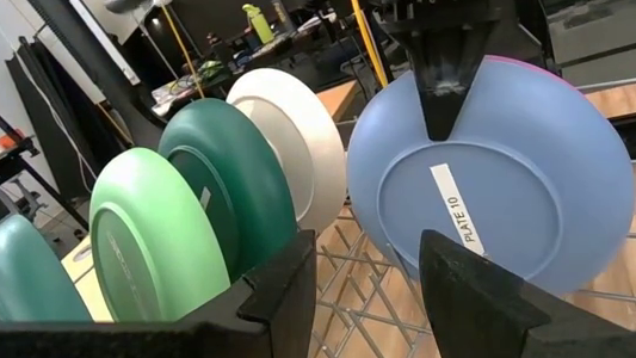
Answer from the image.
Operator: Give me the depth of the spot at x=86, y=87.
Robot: 369.6 centimeters
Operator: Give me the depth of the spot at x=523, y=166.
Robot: 22.3 centimeters
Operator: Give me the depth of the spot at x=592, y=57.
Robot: 208.8 centimeters
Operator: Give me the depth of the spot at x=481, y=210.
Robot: 25.4 centimeters
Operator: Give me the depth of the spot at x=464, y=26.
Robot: 19.3 centimeters
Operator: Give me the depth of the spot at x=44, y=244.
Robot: 27.2 centimeters
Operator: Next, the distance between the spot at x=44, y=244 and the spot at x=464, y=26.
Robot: 30.5 centimeters
